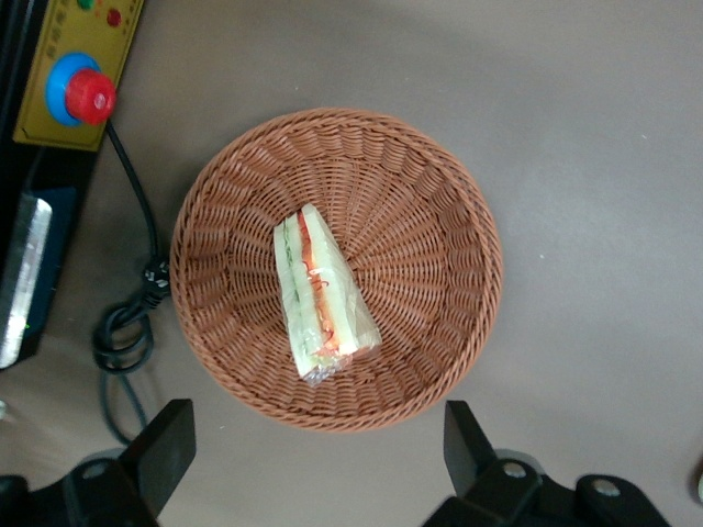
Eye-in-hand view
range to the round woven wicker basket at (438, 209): 0.392 metres
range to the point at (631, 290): 0.420 metres
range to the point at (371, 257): 0.404 metres
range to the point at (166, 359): 0.456 metres
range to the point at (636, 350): 0.432 metres
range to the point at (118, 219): 0.427 metres
